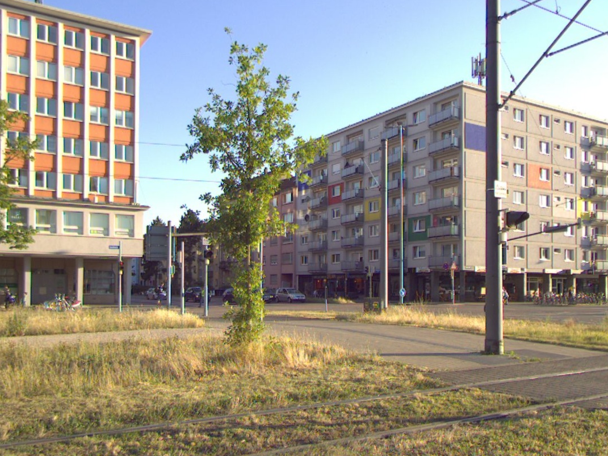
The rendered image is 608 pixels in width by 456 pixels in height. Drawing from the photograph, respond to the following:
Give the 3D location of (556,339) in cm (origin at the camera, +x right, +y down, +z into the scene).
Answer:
(620, 266, 1402)

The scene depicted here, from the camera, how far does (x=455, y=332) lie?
49.4 ft

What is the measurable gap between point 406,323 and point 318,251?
2369 inches

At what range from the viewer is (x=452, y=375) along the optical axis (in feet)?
29.5

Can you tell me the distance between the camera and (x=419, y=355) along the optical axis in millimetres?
10877

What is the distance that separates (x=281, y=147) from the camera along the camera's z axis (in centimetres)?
1013

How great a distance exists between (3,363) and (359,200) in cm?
6248

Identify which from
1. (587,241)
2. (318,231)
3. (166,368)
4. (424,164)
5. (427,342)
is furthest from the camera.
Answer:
(318,231)

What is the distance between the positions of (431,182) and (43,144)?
37.6 m

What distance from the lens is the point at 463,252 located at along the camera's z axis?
184ft

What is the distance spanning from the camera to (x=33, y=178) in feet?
156

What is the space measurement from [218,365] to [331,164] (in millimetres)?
66576

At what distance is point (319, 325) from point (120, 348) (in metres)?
6.32

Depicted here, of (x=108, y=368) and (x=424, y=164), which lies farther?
(x=424, y=164)

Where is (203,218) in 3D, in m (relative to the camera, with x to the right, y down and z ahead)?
(-1.80, -0.17, 9.95)

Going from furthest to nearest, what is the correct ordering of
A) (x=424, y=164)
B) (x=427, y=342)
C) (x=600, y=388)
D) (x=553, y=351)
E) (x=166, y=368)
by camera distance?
(x=424, y=164)
(x=427, y=342)
(x=553, y=351)
(x=166, y=368)
(x=600, y=388)

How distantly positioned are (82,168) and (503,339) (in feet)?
129

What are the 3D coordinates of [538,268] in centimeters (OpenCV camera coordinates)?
(2705, 461, 6642)

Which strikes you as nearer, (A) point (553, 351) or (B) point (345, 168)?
(A) point (553, 351)

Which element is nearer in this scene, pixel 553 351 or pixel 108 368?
pixel 108 368

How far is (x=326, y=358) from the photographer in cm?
1037

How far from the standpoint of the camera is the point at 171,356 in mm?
9111

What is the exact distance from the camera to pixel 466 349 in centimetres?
1189
